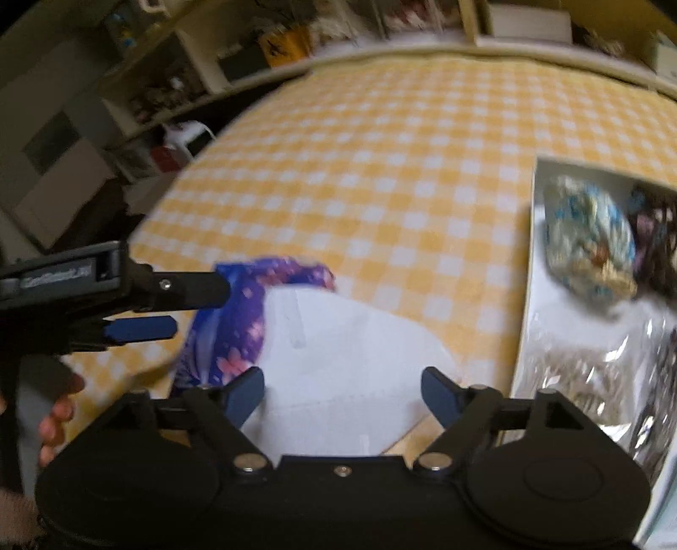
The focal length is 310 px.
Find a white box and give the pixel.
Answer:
[529,254]

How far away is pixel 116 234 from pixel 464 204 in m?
0.776

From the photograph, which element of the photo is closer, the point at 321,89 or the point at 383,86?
the point at 383,86

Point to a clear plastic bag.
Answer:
(593, 368)

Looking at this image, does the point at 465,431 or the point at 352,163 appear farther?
the point at 352,163

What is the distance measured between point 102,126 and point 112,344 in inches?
69.02

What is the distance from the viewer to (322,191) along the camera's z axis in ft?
1.029

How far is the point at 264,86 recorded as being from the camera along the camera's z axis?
2.176ft

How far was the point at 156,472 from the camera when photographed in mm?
46

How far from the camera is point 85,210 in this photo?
56.3cm

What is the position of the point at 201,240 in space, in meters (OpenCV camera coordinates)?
(-0.165, -0.061, 0.331)

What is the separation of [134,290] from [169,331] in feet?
0.437

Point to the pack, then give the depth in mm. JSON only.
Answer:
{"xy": [237, 322], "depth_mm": 175}

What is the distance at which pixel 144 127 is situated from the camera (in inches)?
37.84

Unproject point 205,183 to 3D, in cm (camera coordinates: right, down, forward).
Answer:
(-19.6, -15.4, 39.0)

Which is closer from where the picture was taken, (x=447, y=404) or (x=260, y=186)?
(x=447, y=404)

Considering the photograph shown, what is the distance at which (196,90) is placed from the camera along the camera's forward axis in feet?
2.518

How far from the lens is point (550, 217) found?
0.189 meters

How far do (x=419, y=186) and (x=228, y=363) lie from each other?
0.748ft

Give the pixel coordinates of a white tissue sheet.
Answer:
(347, 356)

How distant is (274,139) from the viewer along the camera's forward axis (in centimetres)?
40.1
